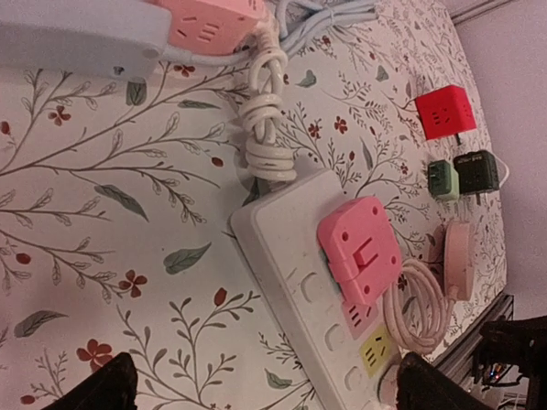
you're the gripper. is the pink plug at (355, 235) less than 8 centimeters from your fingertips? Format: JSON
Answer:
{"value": false}
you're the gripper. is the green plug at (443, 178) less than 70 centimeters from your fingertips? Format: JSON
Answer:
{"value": true}
